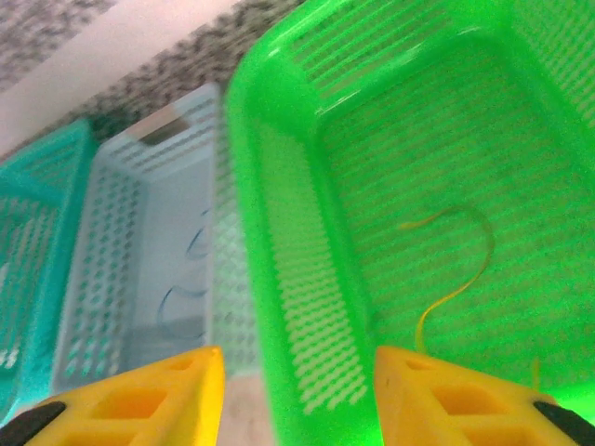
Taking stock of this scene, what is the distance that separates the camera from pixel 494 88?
30.0 centimetres

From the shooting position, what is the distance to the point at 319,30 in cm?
32.3

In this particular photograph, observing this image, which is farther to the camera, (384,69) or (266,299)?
(384,69)

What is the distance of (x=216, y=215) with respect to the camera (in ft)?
1.049

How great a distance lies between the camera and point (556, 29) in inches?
9.89

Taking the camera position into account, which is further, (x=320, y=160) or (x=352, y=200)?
(x=320, y=160)

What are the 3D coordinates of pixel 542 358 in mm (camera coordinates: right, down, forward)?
(155, 83, 230)

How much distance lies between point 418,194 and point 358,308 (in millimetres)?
108

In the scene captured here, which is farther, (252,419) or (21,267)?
(21,267)

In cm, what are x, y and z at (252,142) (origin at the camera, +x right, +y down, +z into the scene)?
(-3.8, -7.1, 30.9)

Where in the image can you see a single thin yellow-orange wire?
(490, 246)

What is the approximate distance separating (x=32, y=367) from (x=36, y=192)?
1.133 ft

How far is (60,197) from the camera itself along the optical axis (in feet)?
2.022

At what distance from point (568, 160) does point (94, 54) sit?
47.4 centimetres

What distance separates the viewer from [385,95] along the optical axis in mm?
354

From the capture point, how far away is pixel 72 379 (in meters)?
0.368

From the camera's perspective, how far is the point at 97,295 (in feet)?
1.359

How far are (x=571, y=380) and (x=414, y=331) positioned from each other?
0.318 ft
